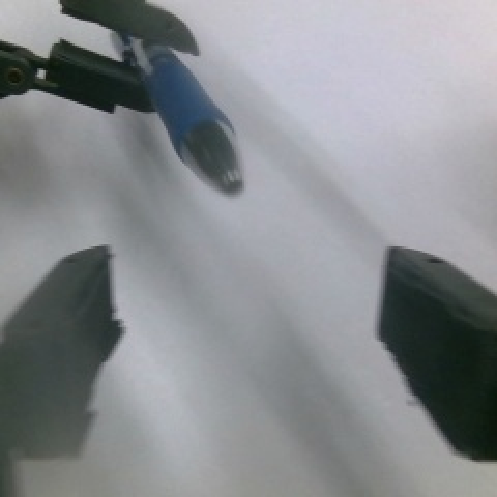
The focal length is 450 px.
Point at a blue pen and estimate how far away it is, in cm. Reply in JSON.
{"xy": [195, 121], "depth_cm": 12.6}
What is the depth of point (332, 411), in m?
0.141
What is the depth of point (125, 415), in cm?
14.6
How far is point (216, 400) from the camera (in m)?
0.145
